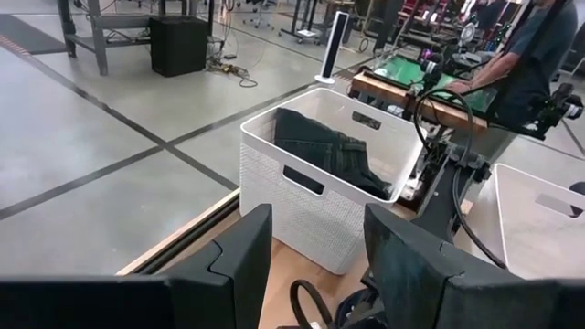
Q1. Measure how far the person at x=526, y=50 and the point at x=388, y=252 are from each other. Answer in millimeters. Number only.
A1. 1859

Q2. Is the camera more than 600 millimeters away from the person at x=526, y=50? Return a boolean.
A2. true

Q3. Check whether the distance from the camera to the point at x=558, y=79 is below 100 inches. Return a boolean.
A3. true

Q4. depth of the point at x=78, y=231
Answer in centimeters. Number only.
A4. 154.4

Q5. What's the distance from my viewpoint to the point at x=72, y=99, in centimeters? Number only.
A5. 257.3

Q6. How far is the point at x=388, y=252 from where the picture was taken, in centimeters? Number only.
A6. 8.3

